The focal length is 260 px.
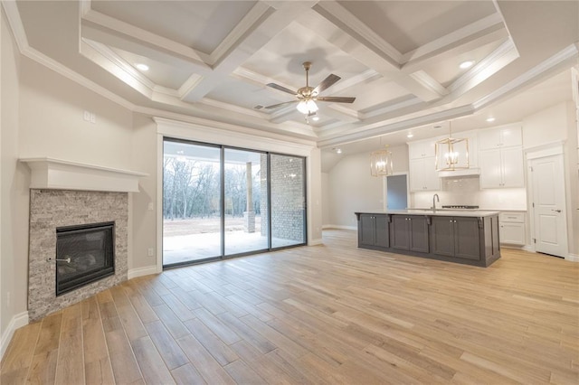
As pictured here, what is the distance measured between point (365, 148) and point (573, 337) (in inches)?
299

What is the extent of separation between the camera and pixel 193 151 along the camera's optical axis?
17.3 feet

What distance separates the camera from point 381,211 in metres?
6.46

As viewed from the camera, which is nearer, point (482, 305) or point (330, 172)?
point (482, 305)

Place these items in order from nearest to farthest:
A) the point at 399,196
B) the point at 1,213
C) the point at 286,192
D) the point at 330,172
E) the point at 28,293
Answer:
the point at 1,213, the point at 28,293, the point at 286,192, the point at 399,196, the point at 330,172

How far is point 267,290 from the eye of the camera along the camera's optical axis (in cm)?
361

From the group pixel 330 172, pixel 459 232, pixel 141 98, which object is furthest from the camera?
pixel 330 172

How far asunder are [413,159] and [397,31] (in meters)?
5.81

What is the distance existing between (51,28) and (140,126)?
2.05 metres

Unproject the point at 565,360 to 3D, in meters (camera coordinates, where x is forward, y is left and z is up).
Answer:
(2.01, -2.14, -1.30)

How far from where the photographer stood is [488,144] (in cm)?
651

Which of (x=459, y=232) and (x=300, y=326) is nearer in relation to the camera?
(x=300, y=326)

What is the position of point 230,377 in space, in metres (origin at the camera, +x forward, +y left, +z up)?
(1.86, 0.42, -1.32)

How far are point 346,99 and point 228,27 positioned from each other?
1.76 m

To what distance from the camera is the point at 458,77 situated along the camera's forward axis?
13.3 ft

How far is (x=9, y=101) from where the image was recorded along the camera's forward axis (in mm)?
2428

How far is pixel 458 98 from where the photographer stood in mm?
4344

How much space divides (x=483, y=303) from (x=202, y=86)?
4690mm

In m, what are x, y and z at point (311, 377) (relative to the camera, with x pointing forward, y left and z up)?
(1.85, -0.16, -1.32)

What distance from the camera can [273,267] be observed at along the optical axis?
478 cm

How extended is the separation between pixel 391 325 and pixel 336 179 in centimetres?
879

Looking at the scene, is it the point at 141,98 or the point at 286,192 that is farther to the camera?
the point at 286,192

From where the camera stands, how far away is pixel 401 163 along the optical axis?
881 centimetres
